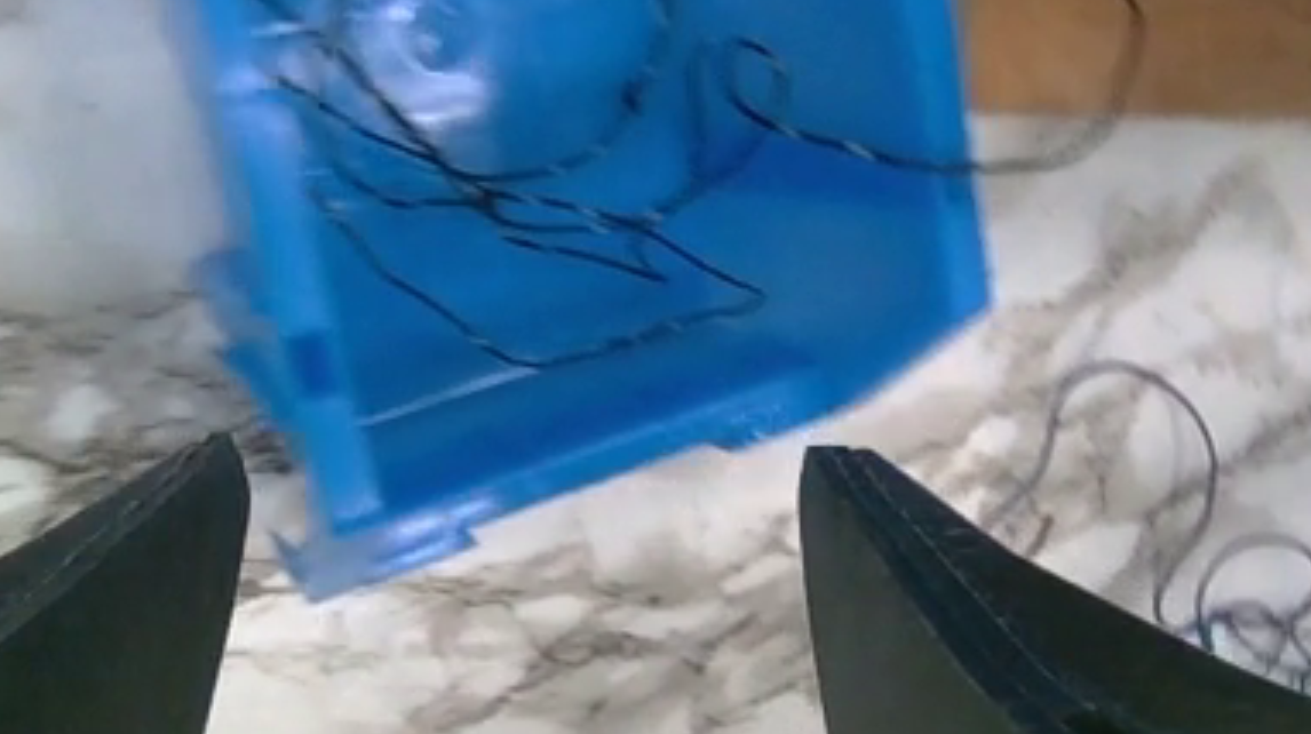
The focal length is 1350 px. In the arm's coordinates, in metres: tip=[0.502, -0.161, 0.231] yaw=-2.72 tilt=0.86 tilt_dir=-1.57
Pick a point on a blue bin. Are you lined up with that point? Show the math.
Blue bin: pixel (705, 279)
Spot straight below the gripper: (322, 364)
Offset right in the image ≈ 0.133 m
Offset up in the image ≈ 0.002 m
Image right, in the arm's axes = (cos(yaw), sin(yaw)) = (cos(-2.72), sin(-2.72)) = (-0.912, -0.409)
Image up, in the arm's axes = (-sin(yaw), cos(yaw)) = (0.409, -0.912)
Move = offset right * image right + offset up * image up = 0.133 * (-0.912, -0.409) + 0.002 * (0.409, -0.912) = (-0.120, -0.056) m
Target = tip + move = (0.502, -0.161) + (-0.120, -0.056) = (0.382, -0.217) m
Distance to move = sqrt((-0.120)^2 + (-0.056)^2) = 0.132 m
Lined up (within 0.02 m)? 0.132 >= 0.02, so no
